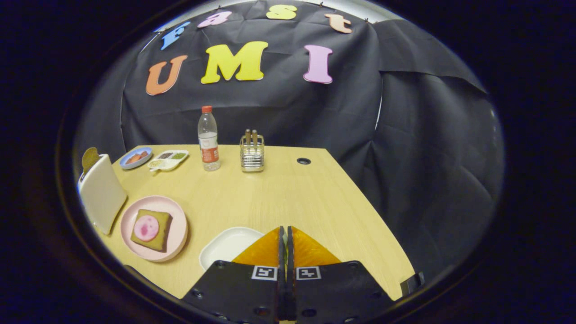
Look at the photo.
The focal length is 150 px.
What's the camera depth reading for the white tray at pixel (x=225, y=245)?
20 centimeters

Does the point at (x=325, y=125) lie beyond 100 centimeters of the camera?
no

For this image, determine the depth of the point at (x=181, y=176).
37 centimeters

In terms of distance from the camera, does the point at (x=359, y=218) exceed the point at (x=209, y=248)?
yes

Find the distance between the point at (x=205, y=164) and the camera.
41 centimeters

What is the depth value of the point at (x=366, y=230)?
28 centimeters

